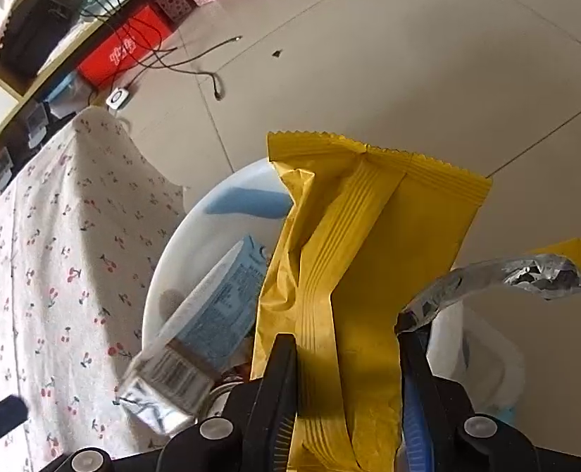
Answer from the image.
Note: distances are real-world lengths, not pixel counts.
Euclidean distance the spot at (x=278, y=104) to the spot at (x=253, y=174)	53.0 centimetres
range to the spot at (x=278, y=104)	75.2 centimetres
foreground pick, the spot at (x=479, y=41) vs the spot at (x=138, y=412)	the spot at (x=138, y=412)
